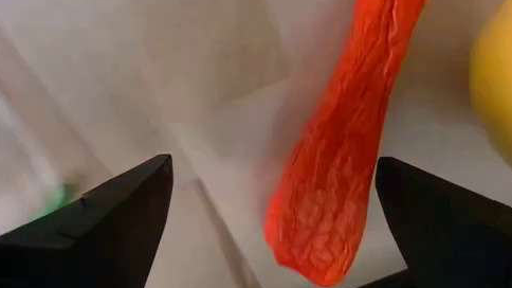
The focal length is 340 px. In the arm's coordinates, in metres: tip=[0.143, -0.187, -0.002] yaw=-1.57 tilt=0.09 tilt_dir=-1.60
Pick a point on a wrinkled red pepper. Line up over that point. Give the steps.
Wrinkled red pepper: at (315, 221)
Where the gripper would land: (270, 138)
Error right in the image ≈ 0.012 m
Error up in the image ≈ -0.020 m
Image right, in the arm's axes = (cos(yaw), sin(yaw)) = (cos(-1.57), sin(-1.57)) = (0.001, -1.000)
Image up, in the arm's axes = (-sin(yaw), cos(yaw)) = (1.000, 0.001)
Move = error right × image right + error up × image up = 0.012 × (0.001, -1.000) + (-0.020) × (1.000, 0.001) = (-0.020, -0.012) m
Target = tip + move = (0.143, -0.187) + (-0.020, -0.012) = (0.123, -0.199) m
Distance to move = √((-0.020)² + (-0.012)²) = 0.023 m
Lined up already (within 0.02 m)? 0.023 ≥ 0.02, so no
